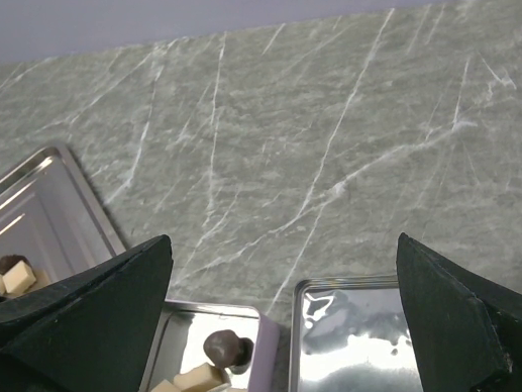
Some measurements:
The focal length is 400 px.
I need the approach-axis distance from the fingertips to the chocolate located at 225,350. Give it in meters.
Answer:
0.029 m
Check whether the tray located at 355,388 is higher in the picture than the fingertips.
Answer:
no
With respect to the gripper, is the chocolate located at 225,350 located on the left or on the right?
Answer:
left
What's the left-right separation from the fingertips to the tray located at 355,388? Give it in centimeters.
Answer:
right by 5.2 cm
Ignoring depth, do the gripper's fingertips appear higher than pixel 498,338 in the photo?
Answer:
yes
